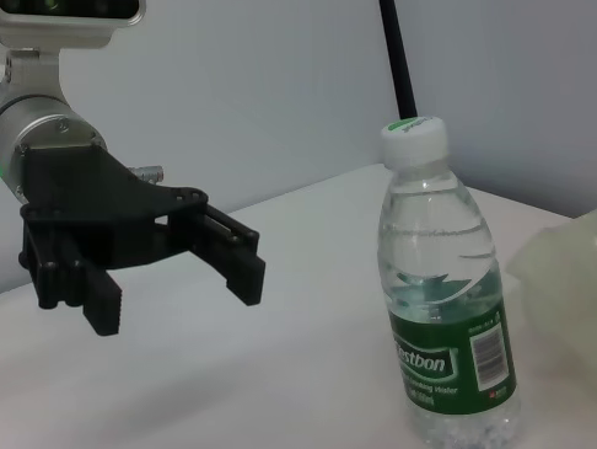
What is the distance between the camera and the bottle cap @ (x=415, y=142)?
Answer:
36.1 cm
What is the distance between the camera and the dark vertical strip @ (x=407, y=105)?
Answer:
91.6 cm
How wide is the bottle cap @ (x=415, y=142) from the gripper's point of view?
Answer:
3.0 cm
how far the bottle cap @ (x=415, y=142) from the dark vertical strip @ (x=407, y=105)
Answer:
57.4 cm
